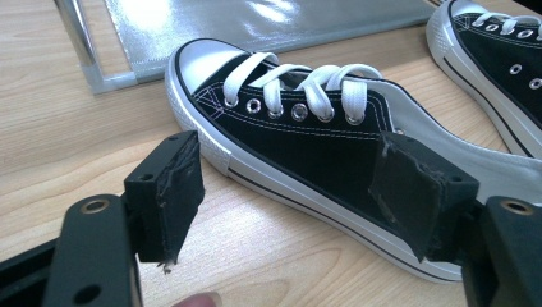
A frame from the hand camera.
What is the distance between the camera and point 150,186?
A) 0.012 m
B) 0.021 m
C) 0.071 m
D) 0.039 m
C
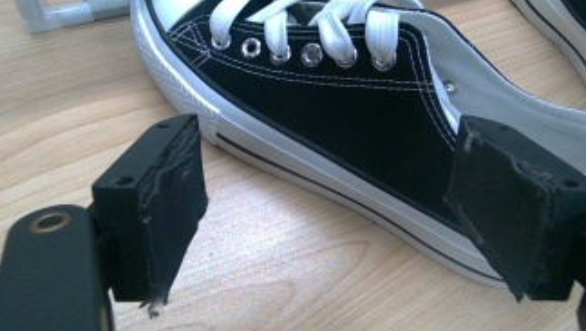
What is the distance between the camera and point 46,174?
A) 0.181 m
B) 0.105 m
A
